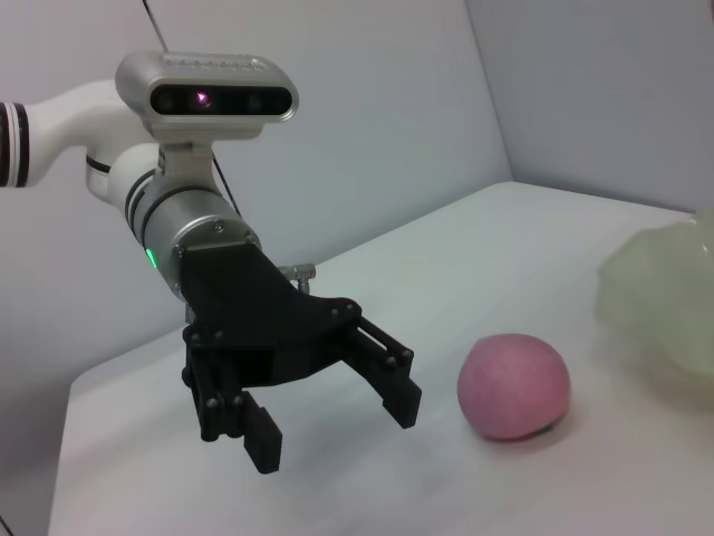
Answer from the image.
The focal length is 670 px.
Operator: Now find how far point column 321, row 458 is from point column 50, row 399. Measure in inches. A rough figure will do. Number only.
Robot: 19
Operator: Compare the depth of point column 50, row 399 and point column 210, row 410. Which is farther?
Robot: point column 50, row 399
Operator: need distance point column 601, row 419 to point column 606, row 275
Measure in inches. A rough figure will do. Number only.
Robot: 4
